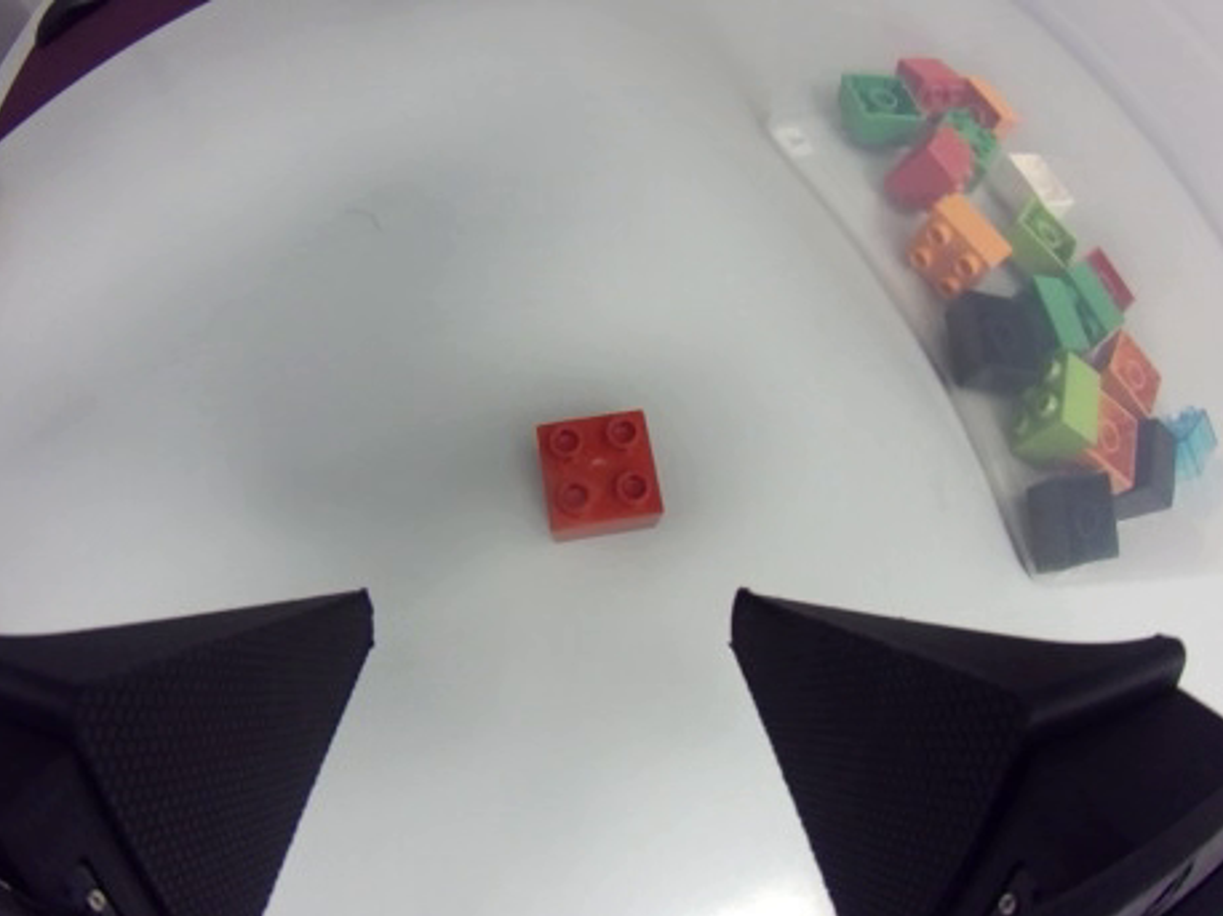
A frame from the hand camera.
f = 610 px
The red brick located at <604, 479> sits one hundred sixty-nine millimetres from the camera.
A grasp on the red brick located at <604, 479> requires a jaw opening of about thirty-two millimetres.
